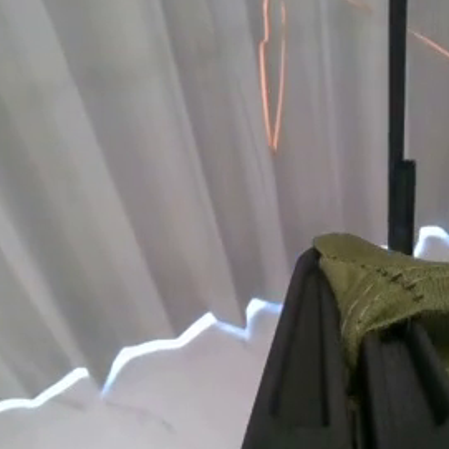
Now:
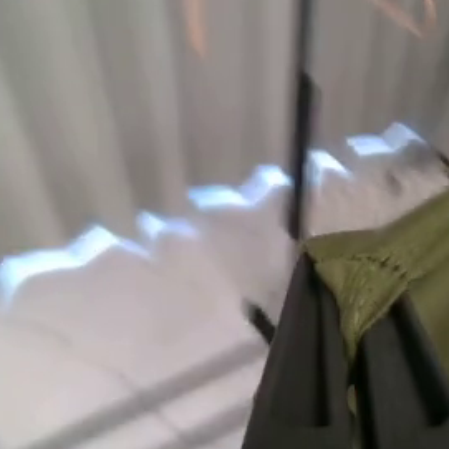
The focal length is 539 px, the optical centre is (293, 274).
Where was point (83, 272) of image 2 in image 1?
[185, 356]
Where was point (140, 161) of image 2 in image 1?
[241, 247]
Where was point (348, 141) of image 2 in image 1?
out of view
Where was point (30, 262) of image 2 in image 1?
[139, 349]
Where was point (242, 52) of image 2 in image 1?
[340, 134]
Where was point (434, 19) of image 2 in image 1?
out of view
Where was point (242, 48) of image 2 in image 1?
[340, 131]
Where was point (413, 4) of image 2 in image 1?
out of view
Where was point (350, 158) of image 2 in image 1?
out of view
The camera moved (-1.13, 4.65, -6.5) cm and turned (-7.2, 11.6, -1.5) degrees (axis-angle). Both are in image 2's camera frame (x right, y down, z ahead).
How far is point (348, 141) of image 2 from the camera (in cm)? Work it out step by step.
Match in image 1: out of view, so can't triangulate
Depth by eye ≈ 189.2 cm
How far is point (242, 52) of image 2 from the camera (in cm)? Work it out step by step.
Match in image 1: (340, 134)
Lens distortion: small
With the camera's turn undone = (340, 134) rotated by (7.2, -11.6, 1.5) degrees = (235, 58)
Parallax in x = 235 - 242 = -7 px, too small to triangulate
Depth by eye ≈ 144.8 cm
